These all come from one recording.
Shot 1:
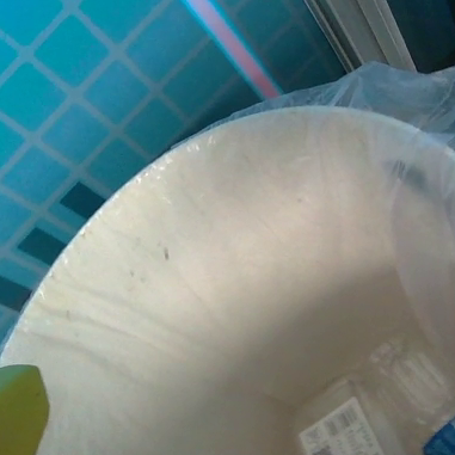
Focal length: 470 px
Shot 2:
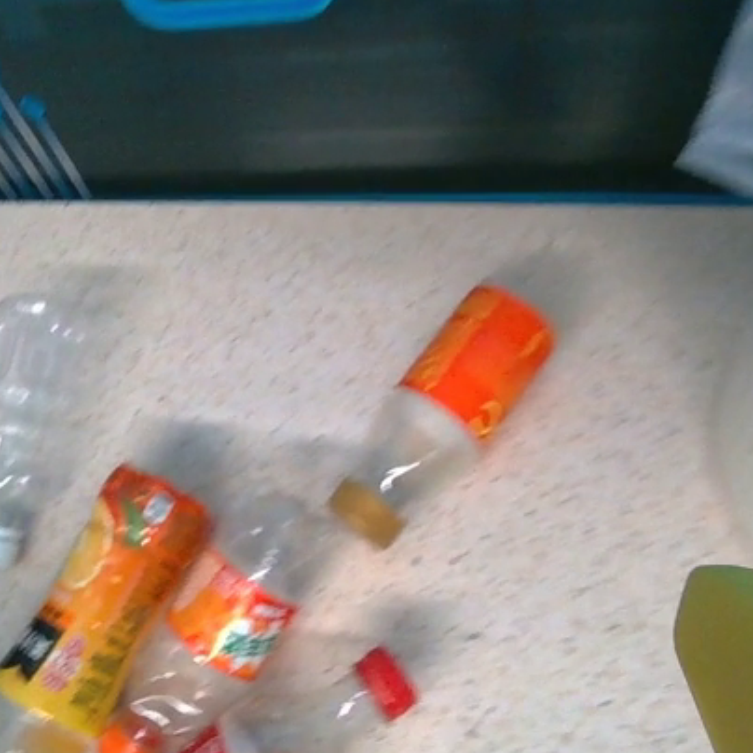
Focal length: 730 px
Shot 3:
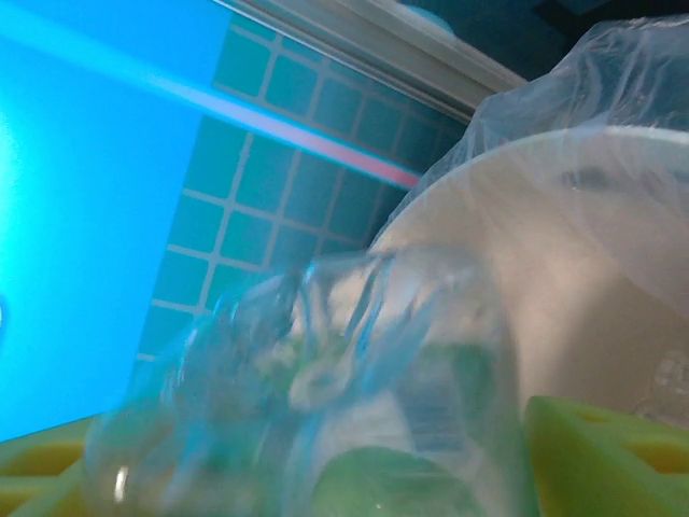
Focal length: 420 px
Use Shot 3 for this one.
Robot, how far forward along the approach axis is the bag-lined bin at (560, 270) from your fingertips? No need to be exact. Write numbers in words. Fourteen centimetres
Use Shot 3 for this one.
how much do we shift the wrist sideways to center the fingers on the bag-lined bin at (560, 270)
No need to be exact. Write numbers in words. Twelve centimetres right
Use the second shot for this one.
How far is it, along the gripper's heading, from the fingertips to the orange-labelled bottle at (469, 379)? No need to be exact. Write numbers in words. Twenty-six centimetres
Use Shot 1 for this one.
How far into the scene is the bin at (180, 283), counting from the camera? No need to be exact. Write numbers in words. Thirty centimetres
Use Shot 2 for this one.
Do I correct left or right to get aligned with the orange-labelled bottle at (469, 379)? Right
